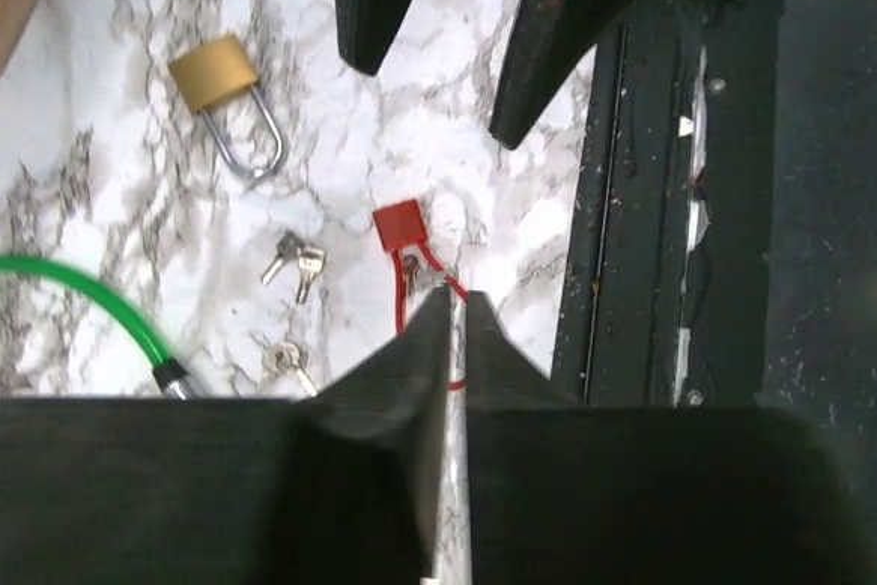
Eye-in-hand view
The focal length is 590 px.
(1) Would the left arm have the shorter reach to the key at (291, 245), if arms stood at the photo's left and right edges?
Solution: yes
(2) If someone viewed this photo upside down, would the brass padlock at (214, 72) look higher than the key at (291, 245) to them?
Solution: no
